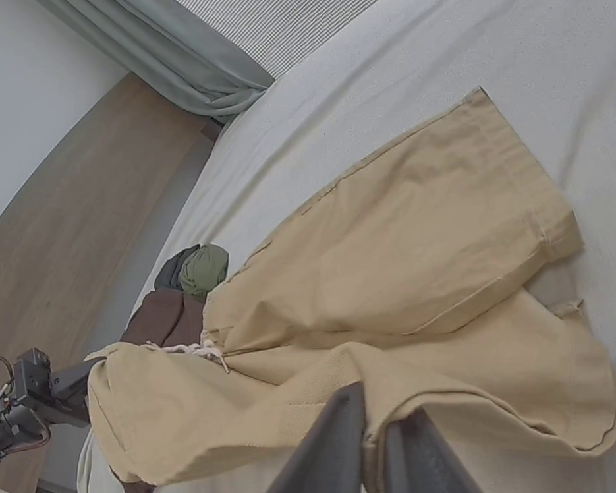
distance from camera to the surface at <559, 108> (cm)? 22.5 cm
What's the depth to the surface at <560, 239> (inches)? 6.3 in
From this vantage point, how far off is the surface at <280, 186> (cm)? 60.2 cm
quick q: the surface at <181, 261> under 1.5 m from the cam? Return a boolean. True
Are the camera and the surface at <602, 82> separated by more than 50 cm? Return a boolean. False
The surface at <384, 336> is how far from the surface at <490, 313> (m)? 0.080 m
